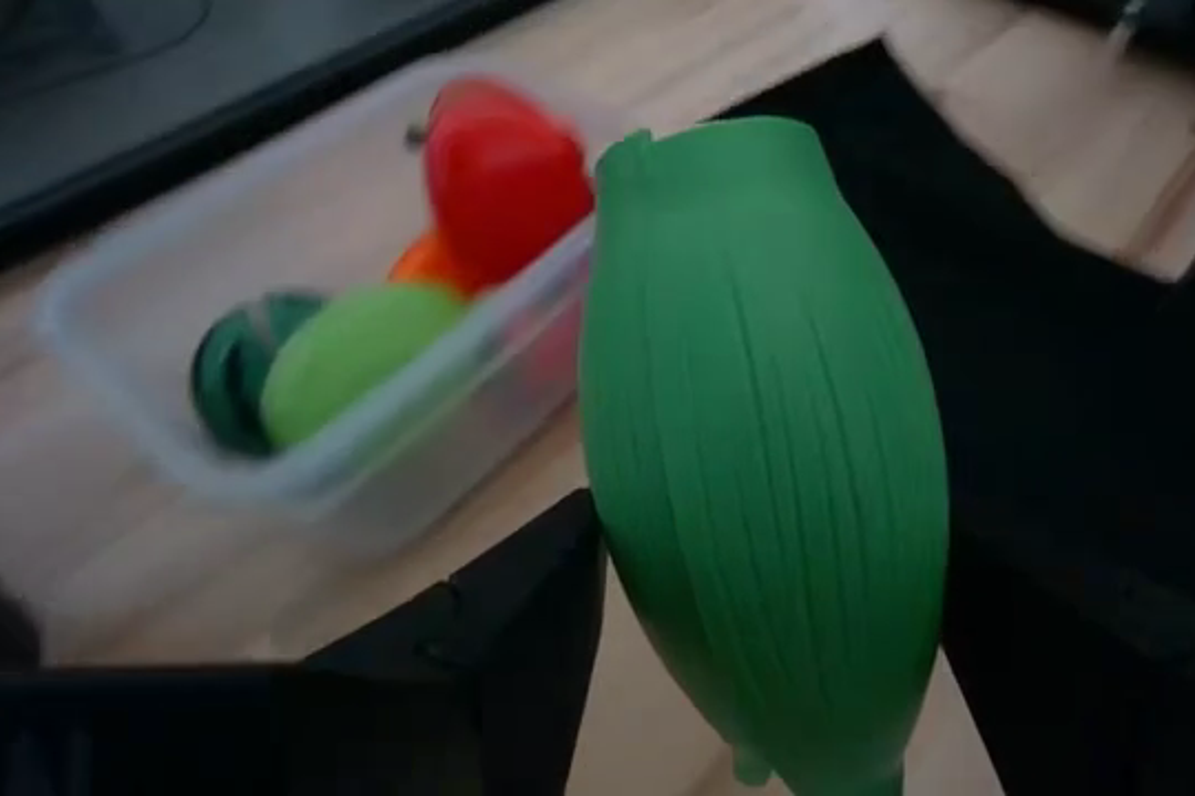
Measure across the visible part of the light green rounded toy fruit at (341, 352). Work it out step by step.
True size ≈ 6.2 cm
Edge pixels: (259, 413), (438, 283)
Apparent size = √((438 - 259)² + (413 - 283)²) = 221 px
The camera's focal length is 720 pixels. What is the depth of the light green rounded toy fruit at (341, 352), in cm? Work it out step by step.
Distance from the camera = focal length · true size / apparent size = 720 · 6.2 / 221 = 20.2 cm
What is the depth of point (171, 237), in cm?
23.3
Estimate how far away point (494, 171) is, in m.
0.237
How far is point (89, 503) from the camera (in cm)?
25.7
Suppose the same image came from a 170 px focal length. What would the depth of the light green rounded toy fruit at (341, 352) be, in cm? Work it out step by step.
Distance from the camera = focal length · true size / apparent size = 170 · 6.2 / 221 = 4.8 cm
